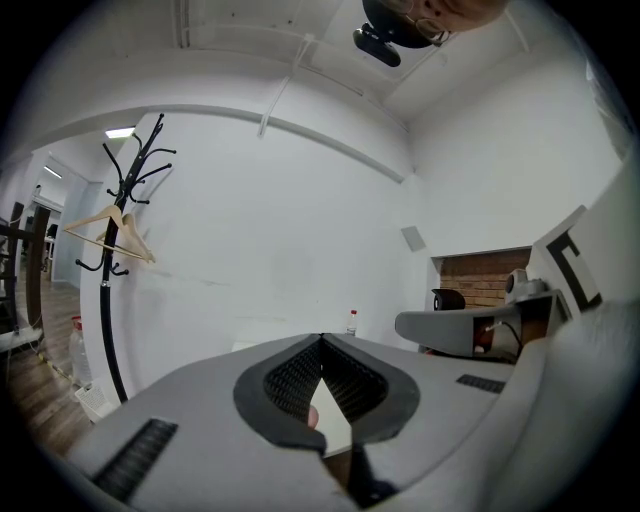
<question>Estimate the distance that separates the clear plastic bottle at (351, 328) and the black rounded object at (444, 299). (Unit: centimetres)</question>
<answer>61.6</answer>
